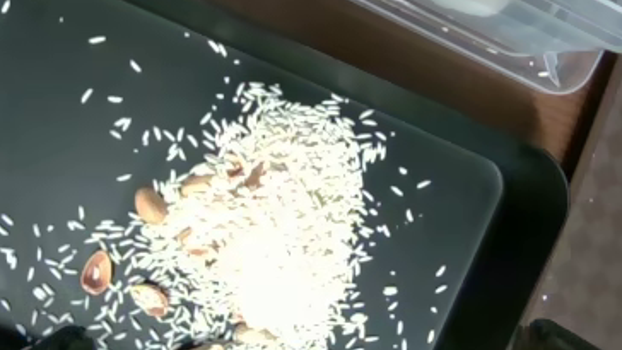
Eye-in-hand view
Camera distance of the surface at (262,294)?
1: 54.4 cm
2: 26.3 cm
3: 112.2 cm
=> 2
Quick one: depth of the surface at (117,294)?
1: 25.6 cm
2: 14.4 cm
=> 1
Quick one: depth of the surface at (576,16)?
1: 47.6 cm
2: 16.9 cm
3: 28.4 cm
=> 2
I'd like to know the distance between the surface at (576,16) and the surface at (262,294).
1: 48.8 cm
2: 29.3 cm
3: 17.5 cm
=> 3
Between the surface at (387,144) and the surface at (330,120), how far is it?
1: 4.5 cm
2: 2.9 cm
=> 2
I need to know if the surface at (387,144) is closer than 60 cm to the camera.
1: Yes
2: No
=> 1
